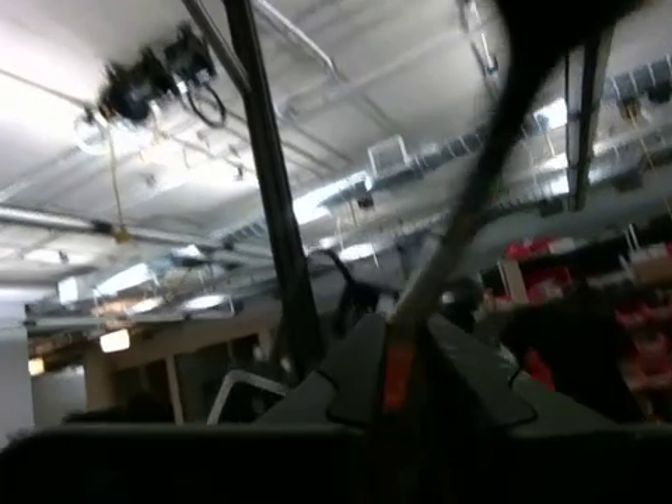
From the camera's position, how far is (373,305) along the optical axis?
10.77 inches

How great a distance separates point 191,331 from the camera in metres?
5.29

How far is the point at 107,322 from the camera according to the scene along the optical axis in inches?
204.33

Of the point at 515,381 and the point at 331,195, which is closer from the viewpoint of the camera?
the point at 515,381

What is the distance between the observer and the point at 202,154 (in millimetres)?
3461

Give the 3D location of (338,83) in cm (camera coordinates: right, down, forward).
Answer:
(1.8, -116.3, 311.8)

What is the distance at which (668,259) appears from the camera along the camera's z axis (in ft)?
5.78

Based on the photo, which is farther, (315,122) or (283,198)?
(315,122)

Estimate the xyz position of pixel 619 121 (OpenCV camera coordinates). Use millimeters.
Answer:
(2384, -1101, 3678)

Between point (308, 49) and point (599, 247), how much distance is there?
9.079 ft

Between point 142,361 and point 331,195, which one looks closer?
point 331,195

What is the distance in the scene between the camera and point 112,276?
4.85m

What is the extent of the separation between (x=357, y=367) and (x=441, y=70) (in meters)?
3.42

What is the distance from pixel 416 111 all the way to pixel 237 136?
1.39 metres

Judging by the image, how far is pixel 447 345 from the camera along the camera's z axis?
8.5cm

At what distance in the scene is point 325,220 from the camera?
180.96 inches

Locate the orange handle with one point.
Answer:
(394,377)

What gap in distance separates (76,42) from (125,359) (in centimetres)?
371.4
